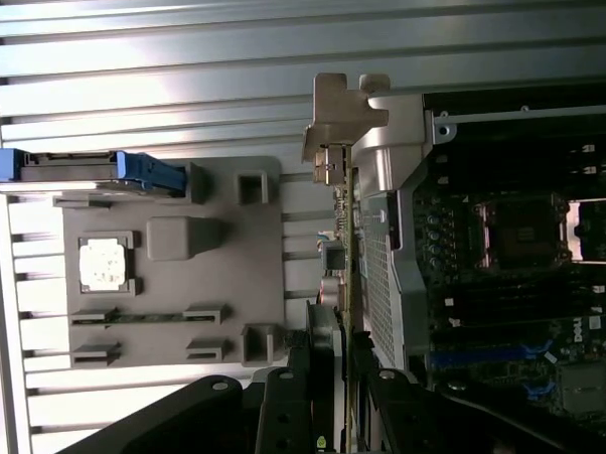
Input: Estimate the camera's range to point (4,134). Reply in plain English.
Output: Looking through the camera, point (4,134) is about 41 cm away.
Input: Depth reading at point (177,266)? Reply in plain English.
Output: The camera sees point (177,266) at a depth of 40 cm.
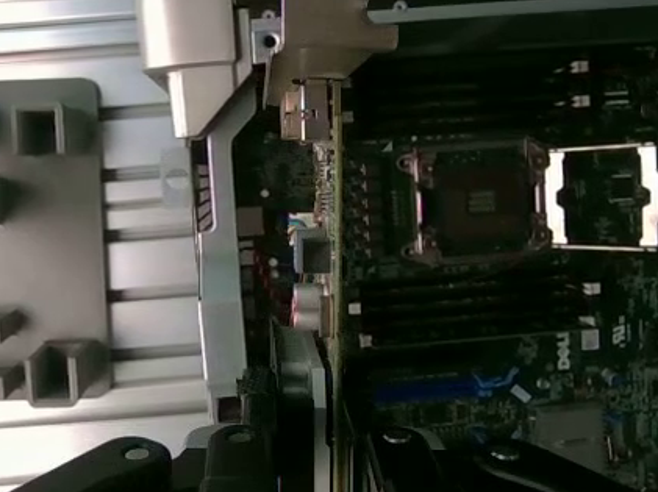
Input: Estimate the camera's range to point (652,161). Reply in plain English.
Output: Looking through the camera, point (652,161) is about 35 cm away.
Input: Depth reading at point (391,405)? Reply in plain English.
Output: The camera sees point (391,405) at a depth of 40 cm.
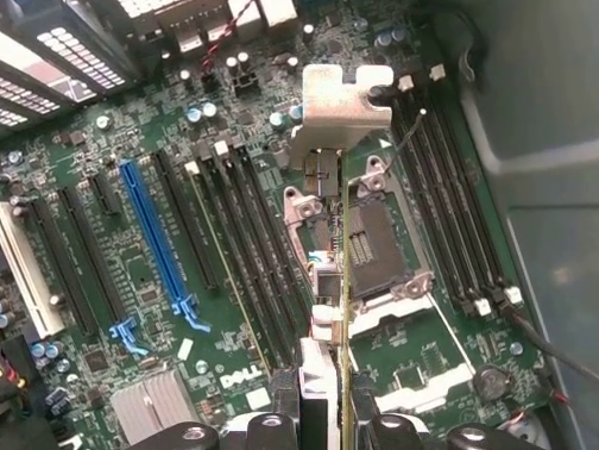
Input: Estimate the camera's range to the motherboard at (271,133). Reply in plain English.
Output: Looking through the camera, the motherboard at (271,133) is about 29 cm away.
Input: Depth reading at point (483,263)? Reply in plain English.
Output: The camera sees point (483,263) at a depth of 30 cm.
